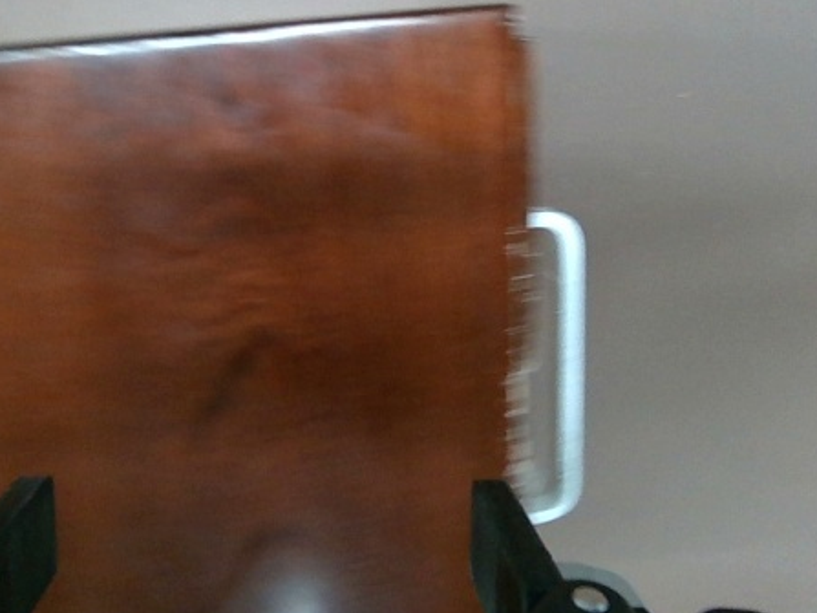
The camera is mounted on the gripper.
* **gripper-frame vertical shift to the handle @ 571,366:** down 70 millimetres
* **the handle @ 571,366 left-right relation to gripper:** right
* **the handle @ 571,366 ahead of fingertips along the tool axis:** 346 millimetres
